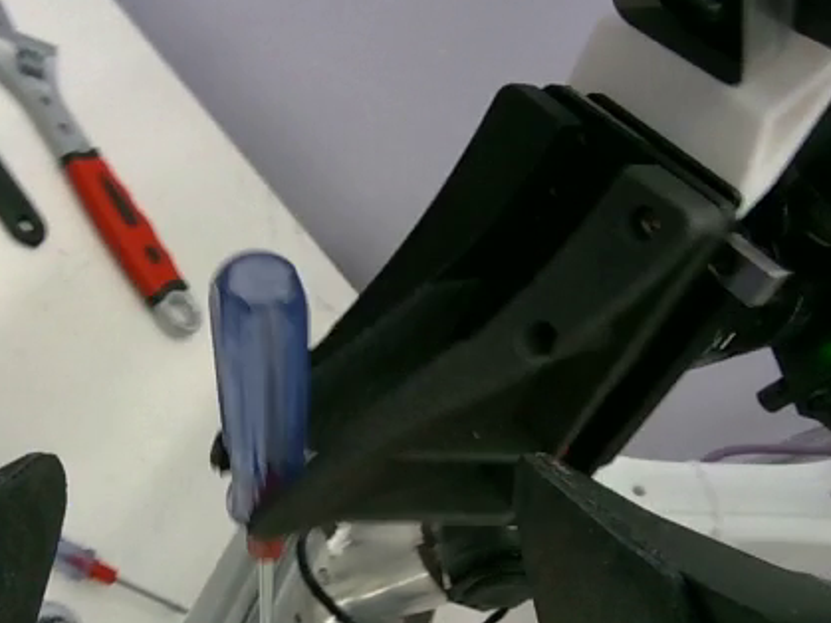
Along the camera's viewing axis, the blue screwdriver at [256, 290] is 15.2 cm out.
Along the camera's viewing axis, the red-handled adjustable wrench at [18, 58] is 47.2 cm out.
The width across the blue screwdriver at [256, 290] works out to 2.0 cm.
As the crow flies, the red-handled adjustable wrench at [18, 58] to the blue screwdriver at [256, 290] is 40.7 cm.
